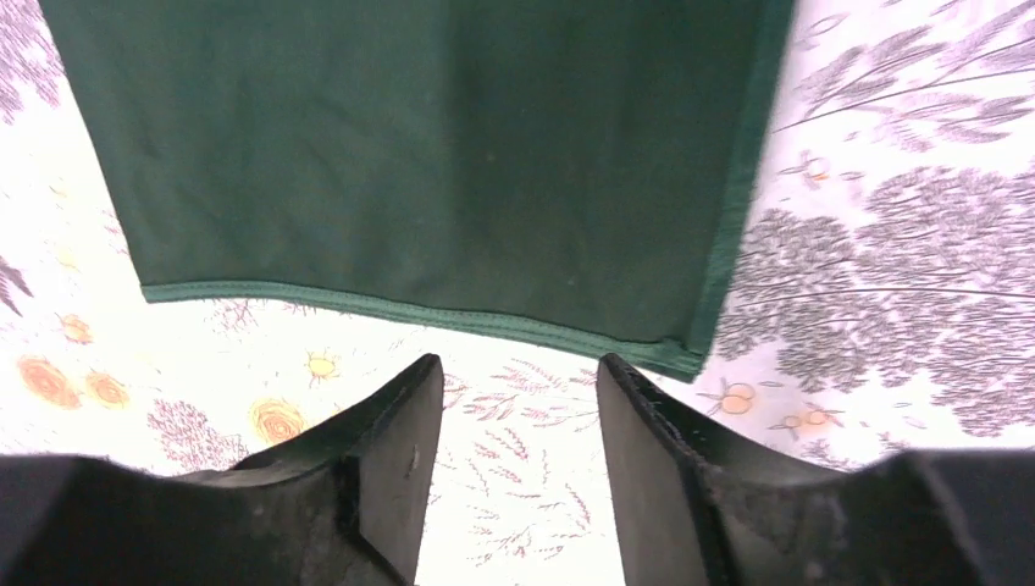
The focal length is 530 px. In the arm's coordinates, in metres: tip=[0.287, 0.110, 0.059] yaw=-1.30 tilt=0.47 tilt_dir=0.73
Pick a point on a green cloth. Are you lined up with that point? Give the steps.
Green cloth: at (465, 165)
Where the gripper would land: (552, 286)
Offset right in the picture ≈ -0.032 m
Offset up in the picture ≈ 0.043 m
Picture right, in the arm's axes = (cos(yaw), sin(yaw)) = (cos(-1.30), sin(-1.30)) = (0.267, -0.964)
Picture up, in the arm's axes = (-sin(yaw), cos(yaw)) = (0.964, 0.267)
Move = offset right * picture right + offset up * picture up = -0.032 * (0.267, -0.964) + 0.043 * (0.964, 0.267) = (0.033, 0.042) m
Goal = tip + move = (0.287, 0.110) + (0.033, 0.042) = (0.320, 0.152) m
Distance to move = sqrt(0.033^2 + 0.042^2) = 0.053 m
Lined up (within 0.02 m)? 0.053 >= 0.02, so no
